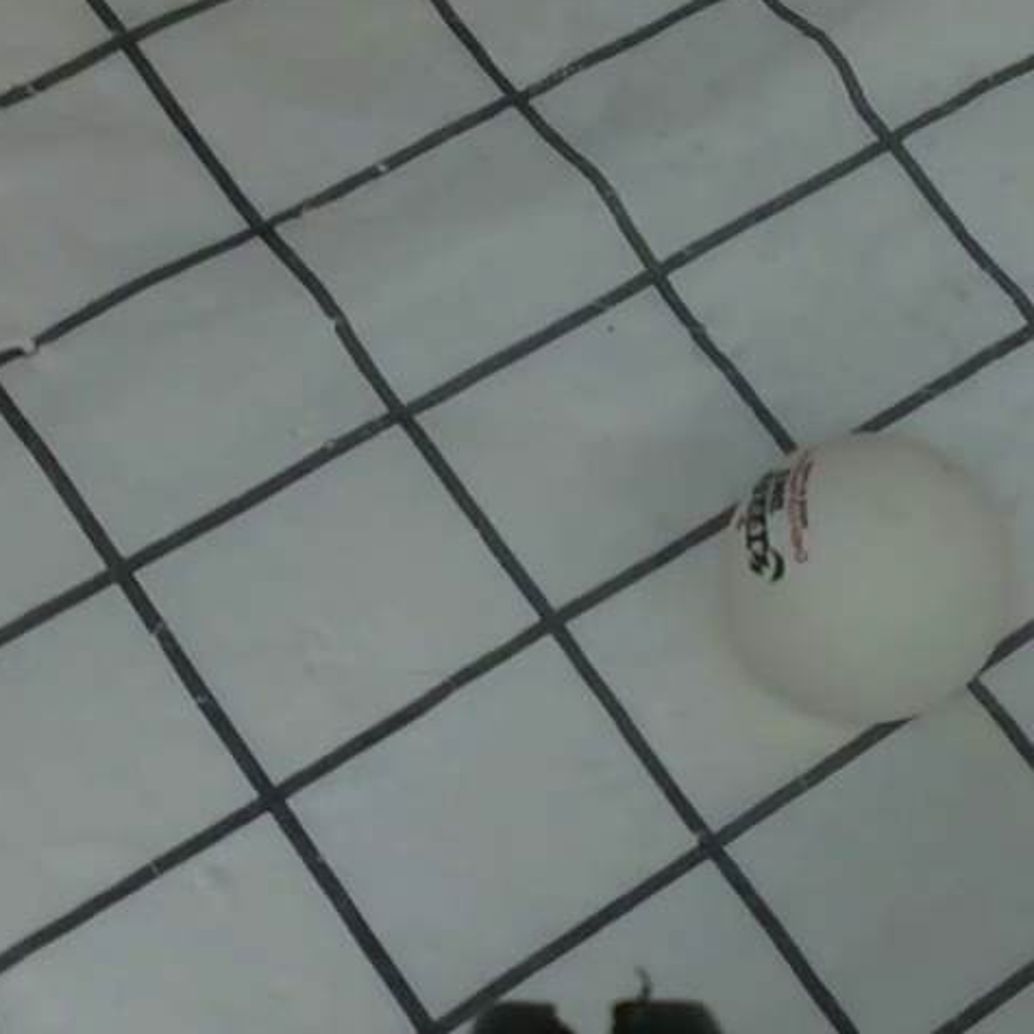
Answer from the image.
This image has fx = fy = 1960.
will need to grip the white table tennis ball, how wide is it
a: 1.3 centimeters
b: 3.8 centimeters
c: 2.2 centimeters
b
